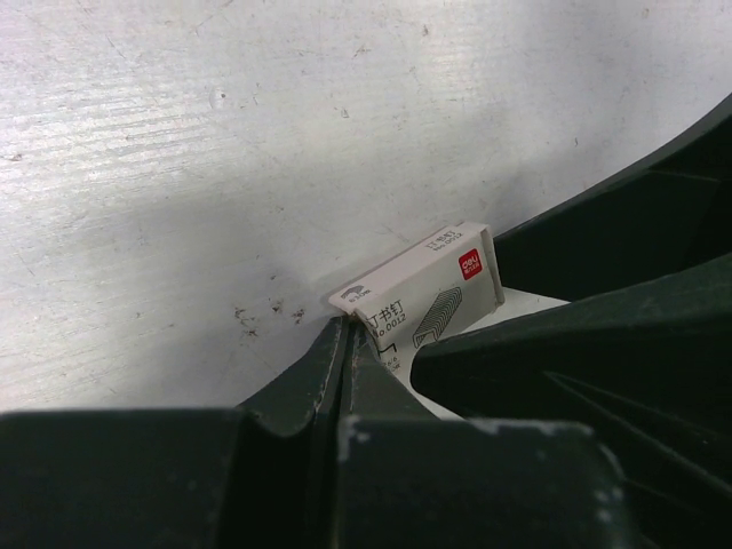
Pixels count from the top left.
Prompt: i need the depth for the spot at pixel (195, 94)
Measure in inches. Round it. Just the number.
Response: 5

Prompt: Estimate, in the real 3D scene, the distance from the spot at pixel (541, 164) to the spot at pixel (182, 275). Measure in inches. Round it. Just the number.
Response: 5

Prompt: camera distance: the spot at pixel (120, 233) less than the spot at pixel (265, 379)?
Response: yes

